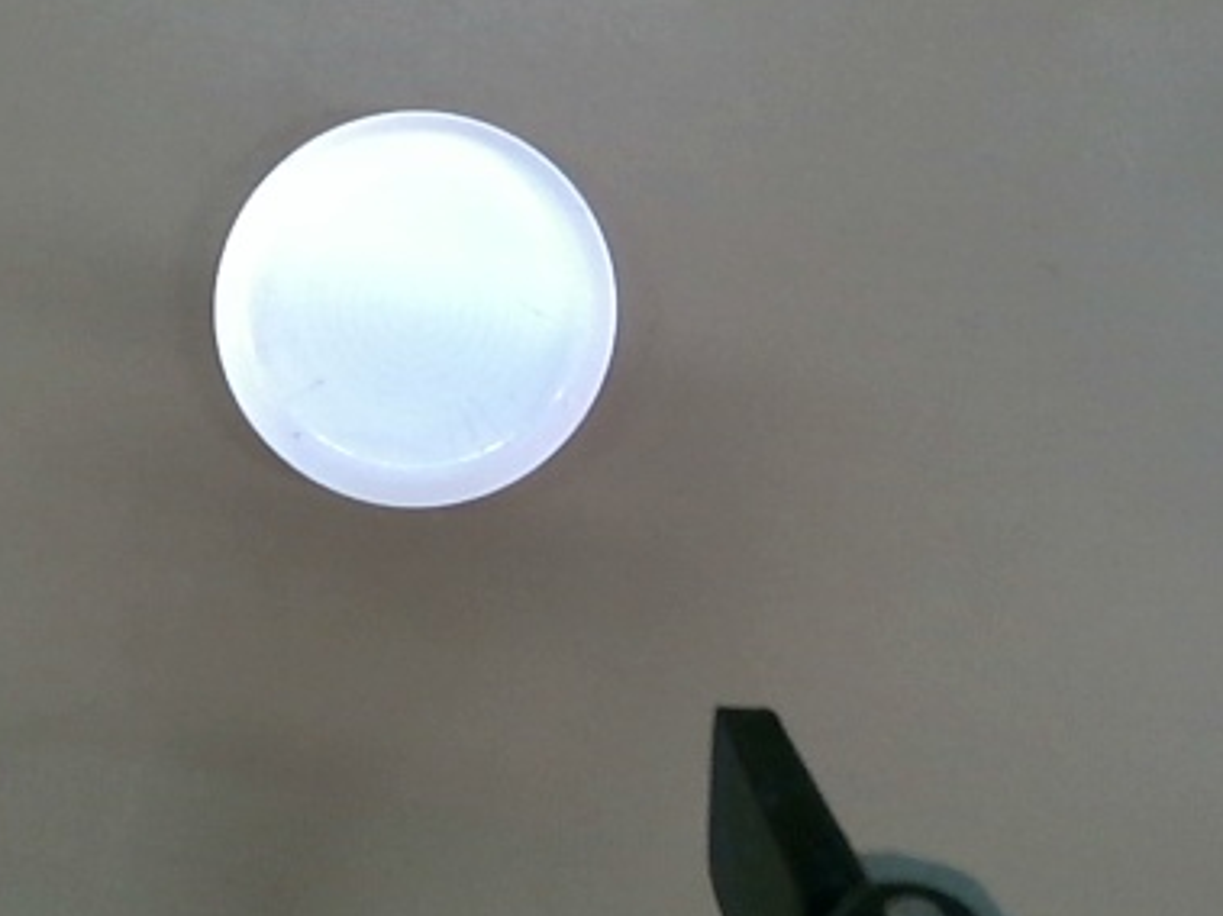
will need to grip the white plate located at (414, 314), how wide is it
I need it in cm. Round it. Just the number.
19

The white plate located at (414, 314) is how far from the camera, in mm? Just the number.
589

